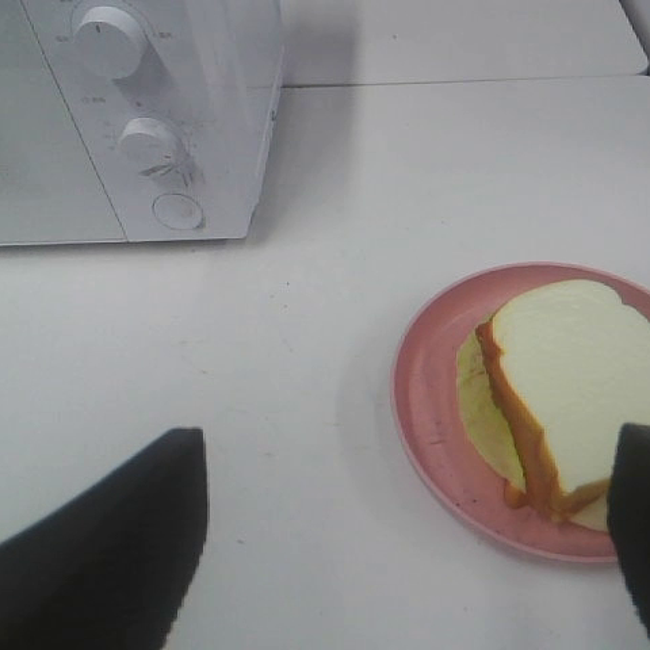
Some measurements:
Sharing only one half of the picture, left or right, which half would mostly leave out the timer knob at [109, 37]?
Answer:
right
After mirroring the image top-to-bottom, on which side of the gripper, left or right, would the timer knob sit?
Answer:
left
Suppose the pink plate at [446, 461] and a cup placed at the exact middle of the image trade positions. Which way does the cup travel, right or left?
Answer:
right
